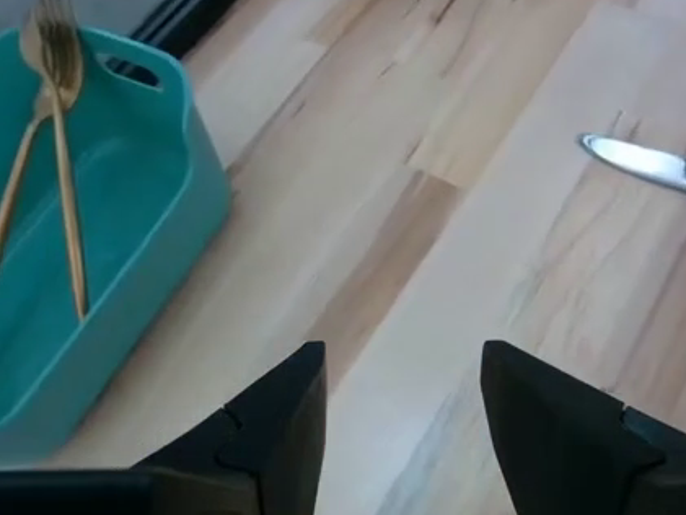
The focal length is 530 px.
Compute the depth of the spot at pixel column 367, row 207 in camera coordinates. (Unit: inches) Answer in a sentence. The estimated depth of the spot at pixel column 367, row 207 from the camera is 10.9 inches.
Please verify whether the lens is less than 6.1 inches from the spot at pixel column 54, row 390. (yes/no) No.
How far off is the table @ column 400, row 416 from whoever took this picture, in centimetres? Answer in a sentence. The camera is separated from the table @ column 400, row 416 by 22.3 centimetres.
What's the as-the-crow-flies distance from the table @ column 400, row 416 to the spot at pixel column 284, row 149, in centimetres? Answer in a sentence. The estimated distance from the spot at pixel column 284, row 149 to the table @ column 400, row 416 is 16.6 centimetres.
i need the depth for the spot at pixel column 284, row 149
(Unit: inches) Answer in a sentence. Measured from the camera, the spot at pixel column 284, row 149 is 12.1 inches away.
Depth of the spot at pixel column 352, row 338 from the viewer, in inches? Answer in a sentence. The spot at pixel column 352, row 338 appears at a camera distance of 9.6 inches.
